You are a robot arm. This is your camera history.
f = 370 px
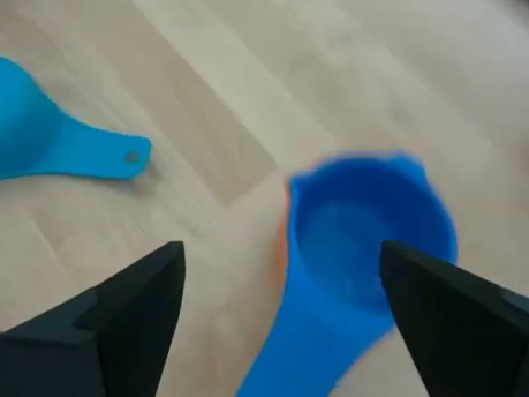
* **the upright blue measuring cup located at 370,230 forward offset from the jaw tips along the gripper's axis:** 3.8 inches
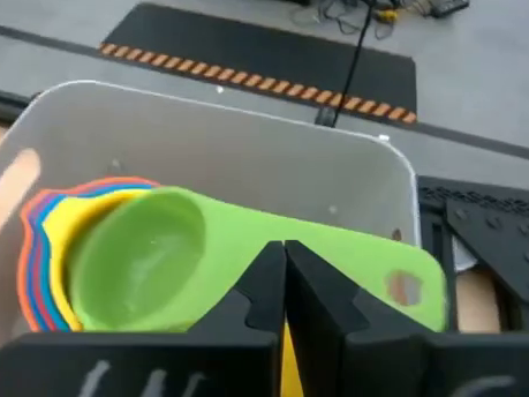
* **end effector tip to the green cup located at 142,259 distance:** 2.7 inches
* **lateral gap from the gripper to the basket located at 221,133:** 0.9 inches left
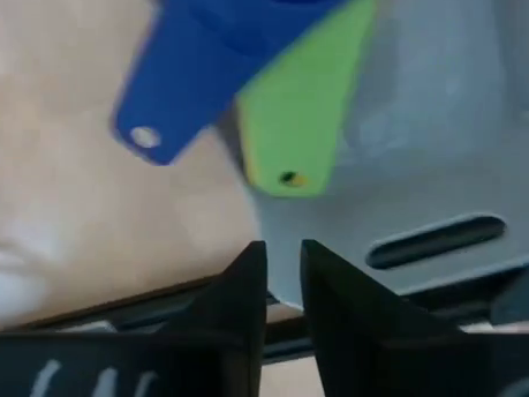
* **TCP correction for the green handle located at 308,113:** 0.5 inches right, 1.4 inches up
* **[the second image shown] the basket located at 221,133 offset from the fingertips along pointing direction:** 4.2 inches
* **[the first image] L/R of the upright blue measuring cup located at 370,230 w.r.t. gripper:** right
